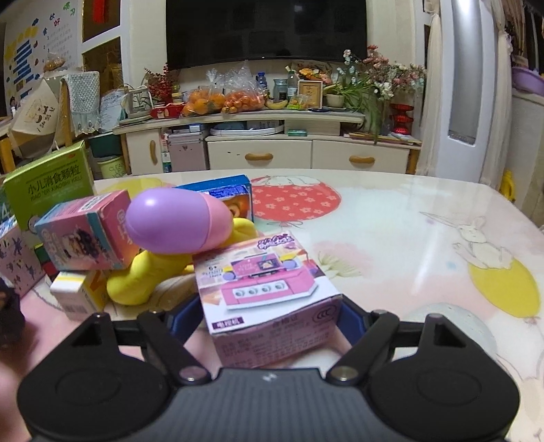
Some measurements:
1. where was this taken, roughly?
It's an indoor room with a table in front and a cabinet, flowers and curtains behind it.
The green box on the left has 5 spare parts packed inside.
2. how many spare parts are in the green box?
There are 5 spare parts in the green box.
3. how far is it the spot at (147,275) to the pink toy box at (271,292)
roughly 9.9 cm
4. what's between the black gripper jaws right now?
a pink and purple patterned box
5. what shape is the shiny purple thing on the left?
rounded, like an egg
